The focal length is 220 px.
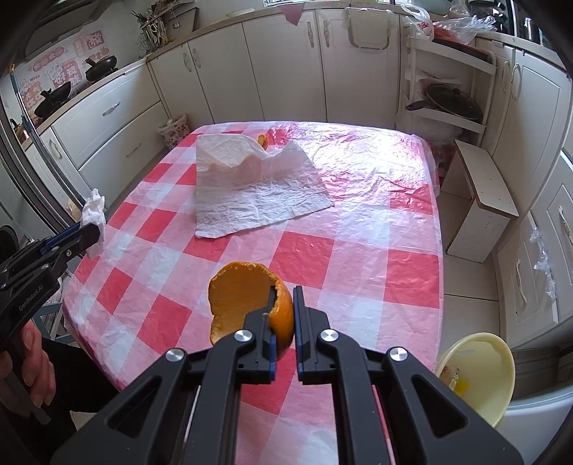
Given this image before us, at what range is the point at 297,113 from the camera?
1.067 metres

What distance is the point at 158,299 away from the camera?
0.205m

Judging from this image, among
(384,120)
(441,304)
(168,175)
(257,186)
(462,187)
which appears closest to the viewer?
(441,304)

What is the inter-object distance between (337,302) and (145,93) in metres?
1.648

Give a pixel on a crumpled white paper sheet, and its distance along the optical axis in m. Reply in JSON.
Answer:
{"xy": [251, 193], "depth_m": 0.280}

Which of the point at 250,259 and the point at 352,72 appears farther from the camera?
the point at 352,72

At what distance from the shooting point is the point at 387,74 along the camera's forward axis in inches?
28.14

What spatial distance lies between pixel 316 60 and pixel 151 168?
48.79 inches

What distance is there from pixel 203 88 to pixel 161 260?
1.297 metres

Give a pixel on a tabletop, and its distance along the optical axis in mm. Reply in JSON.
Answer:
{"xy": [358, 258], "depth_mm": 202}

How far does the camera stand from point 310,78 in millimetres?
870

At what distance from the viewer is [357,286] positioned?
0.606 feet

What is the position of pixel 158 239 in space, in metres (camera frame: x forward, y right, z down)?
(0.261, -0.173, -0.001)

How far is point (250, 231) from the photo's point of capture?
0.244m

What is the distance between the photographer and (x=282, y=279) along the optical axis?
0.662ft

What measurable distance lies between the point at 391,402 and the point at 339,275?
0.145m

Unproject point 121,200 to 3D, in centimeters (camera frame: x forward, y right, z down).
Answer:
(109.9, -104.6, -25.3)

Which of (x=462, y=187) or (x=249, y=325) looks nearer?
(x=249, y=325)

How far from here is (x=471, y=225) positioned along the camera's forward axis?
491mm
